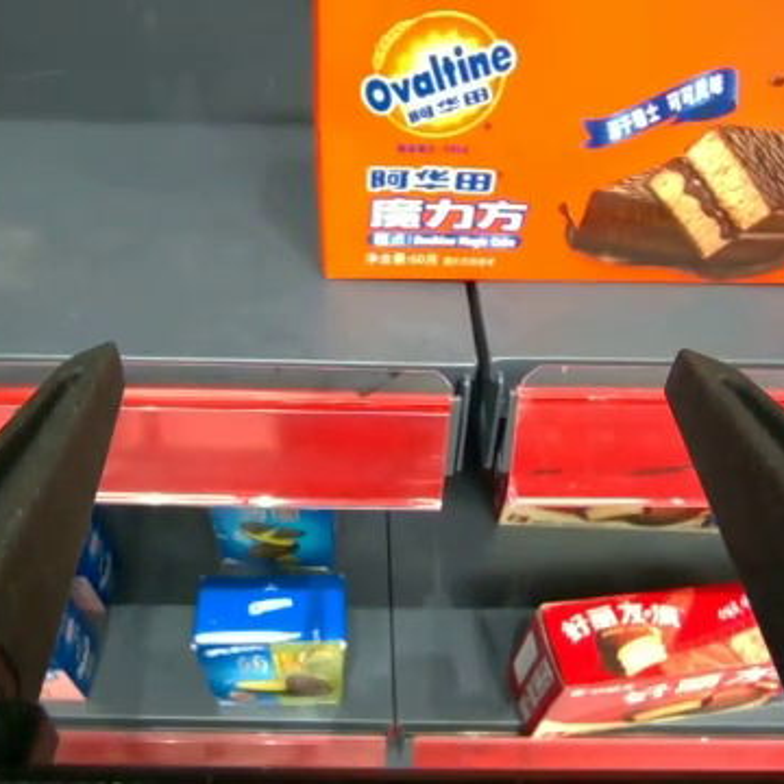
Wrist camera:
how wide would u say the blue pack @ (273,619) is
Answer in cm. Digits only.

9.9

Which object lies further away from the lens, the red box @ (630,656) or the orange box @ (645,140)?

red box

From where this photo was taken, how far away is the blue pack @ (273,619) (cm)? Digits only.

47.6

